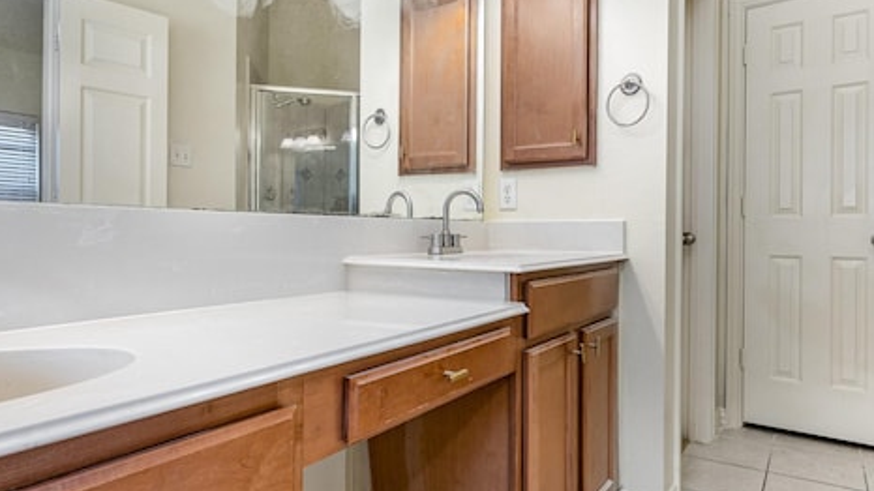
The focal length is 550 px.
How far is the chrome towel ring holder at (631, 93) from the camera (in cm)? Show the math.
Edges: (629, 73), (629, 128)
Real span ≈ 18.4 cm
Span in the image = 128 - 73 = 55 px
Distance = focal length · real span / span in the image = 550 · 18.4 / 55 = 184.0 cm
